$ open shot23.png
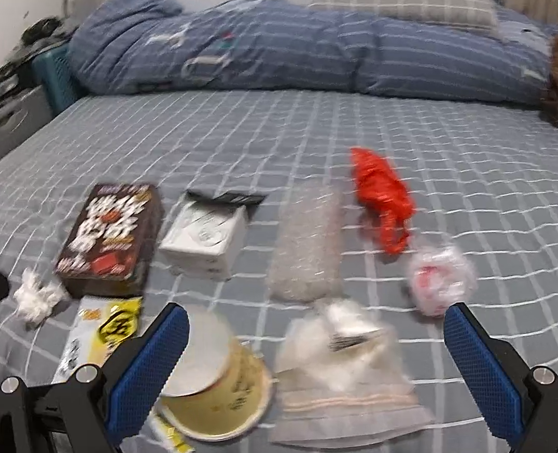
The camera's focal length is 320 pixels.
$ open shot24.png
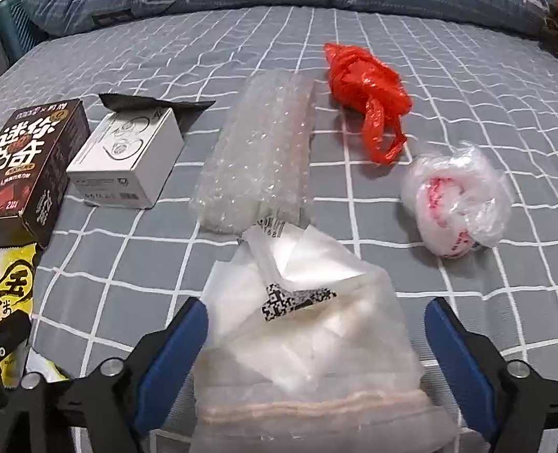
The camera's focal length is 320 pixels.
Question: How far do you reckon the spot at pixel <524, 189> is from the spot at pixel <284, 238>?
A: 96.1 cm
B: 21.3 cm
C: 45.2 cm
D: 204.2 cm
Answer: B

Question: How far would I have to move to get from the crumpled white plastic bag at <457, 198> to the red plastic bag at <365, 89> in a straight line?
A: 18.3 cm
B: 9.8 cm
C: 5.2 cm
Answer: B

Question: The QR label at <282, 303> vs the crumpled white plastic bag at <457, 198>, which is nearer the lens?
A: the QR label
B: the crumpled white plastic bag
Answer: A

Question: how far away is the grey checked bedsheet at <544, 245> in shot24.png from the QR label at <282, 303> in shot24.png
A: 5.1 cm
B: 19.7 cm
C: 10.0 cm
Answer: B

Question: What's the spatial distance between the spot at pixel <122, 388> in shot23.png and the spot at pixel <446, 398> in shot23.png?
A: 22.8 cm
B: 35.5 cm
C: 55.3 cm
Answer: A

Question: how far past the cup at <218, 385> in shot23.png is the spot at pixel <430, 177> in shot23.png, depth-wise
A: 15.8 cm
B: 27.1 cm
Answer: B

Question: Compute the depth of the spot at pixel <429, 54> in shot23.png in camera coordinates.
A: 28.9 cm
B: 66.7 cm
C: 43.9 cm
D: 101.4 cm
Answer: B

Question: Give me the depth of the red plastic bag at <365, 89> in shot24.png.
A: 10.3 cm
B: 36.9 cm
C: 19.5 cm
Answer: C

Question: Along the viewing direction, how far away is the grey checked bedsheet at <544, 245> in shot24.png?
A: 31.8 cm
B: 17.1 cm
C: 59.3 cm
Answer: B

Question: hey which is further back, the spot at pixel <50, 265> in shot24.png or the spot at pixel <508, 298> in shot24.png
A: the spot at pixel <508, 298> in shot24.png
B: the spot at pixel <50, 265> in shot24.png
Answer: B

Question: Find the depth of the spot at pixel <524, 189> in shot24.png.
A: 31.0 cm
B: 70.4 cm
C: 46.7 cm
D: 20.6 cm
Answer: D

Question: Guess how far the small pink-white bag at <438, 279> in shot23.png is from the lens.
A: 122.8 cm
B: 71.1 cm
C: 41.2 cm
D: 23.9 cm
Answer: D

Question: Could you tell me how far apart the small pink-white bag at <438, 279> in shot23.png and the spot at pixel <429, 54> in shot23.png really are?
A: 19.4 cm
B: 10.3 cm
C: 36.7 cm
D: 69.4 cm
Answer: D

